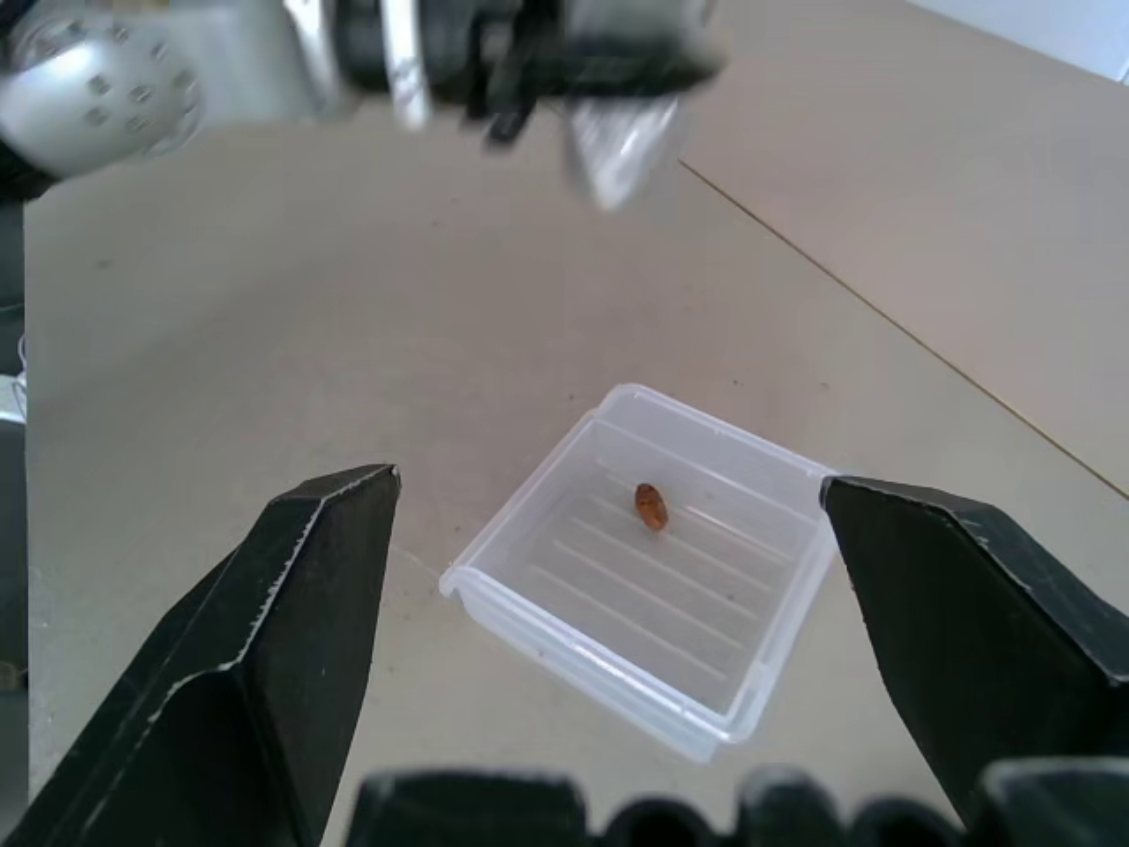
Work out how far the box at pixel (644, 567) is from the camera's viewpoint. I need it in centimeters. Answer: 26.6 centimeters.
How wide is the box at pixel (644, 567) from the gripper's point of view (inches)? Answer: 4.2 inches.
